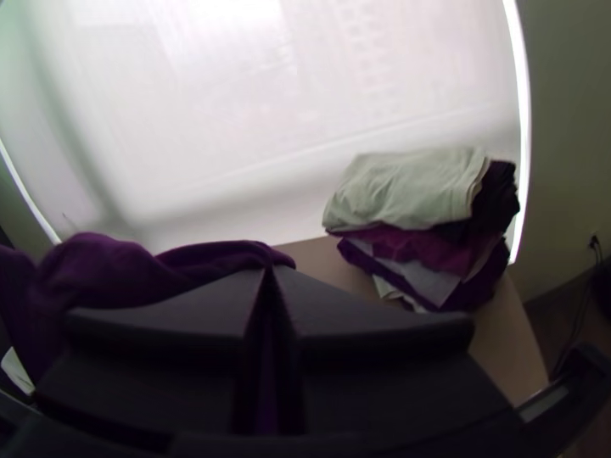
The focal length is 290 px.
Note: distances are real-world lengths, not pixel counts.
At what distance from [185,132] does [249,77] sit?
0.237 metres

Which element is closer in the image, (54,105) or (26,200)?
(54,105)

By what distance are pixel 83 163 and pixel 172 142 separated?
1.285 ft

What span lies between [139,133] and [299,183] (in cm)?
49.2

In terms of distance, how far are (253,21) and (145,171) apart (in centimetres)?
55.0

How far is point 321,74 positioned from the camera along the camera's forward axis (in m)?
0.619

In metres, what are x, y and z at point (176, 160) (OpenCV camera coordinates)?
(-0.368, -0.192, 0.764)

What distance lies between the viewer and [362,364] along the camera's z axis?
0.138ft

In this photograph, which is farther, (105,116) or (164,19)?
(105,116)

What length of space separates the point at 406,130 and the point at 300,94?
0.956ft

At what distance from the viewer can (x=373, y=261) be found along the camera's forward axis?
538 millimetres

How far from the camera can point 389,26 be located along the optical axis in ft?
1.767

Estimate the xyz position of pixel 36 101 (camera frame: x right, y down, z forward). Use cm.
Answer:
(-93.3, -42.1, 61.6)

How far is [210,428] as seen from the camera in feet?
0.094

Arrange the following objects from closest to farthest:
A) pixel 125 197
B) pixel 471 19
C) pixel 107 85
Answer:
pixel 471 19, pixel 107 85, pixel 125 197

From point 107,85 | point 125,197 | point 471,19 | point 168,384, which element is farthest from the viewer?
point 125,197

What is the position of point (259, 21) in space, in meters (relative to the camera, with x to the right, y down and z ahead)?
(-0.094, -0.470, 0.536)

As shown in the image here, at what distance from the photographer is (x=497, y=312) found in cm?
43.1

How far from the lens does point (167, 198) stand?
845 millimetres

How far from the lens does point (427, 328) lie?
4.1 centimetres

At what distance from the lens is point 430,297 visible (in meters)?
0.408

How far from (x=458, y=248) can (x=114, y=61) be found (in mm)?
897

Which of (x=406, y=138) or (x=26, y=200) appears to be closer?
(x=406, y=138)
